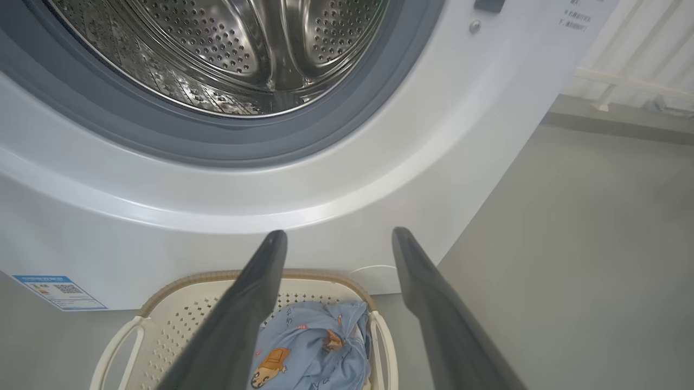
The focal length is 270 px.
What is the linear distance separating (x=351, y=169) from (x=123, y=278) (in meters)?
0.32

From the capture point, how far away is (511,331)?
0.46 m

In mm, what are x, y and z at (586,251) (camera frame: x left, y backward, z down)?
(-572, -613, 147)

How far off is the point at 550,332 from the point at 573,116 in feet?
3.36

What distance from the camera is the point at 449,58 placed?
0.685 feet

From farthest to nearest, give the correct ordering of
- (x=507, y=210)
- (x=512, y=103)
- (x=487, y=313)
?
(x=507, y=210) > (x=487, y=313) > (x=512, y=103)

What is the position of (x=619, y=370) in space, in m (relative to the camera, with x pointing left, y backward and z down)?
(-0.472, -0.425, 0.312)

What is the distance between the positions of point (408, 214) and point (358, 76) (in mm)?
166

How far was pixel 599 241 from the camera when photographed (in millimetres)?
642

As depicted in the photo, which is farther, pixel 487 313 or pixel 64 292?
pixel 487 313

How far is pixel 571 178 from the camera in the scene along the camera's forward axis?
83.5 centimetres

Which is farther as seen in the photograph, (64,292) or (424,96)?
(64,292)

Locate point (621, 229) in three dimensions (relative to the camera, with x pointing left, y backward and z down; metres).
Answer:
(-0.741, -0.684, 0.107)

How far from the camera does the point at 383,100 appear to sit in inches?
8.93

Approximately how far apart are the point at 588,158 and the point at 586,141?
0.490 ft

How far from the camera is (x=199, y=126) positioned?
0.25m

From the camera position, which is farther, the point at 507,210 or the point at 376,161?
the point at 507,210

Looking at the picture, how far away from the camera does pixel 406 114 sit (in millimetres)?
241

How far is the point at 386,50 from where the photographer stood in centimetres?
20.7

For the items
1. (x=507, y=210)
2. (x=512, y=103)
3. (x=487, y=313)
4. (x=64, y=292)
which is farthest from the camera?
(x=507, y=210)

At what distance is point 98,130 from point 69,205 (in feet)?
0.28

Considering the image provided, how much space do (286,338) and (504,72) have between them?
355mm

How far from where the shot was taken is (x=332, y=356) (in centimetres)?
29.5
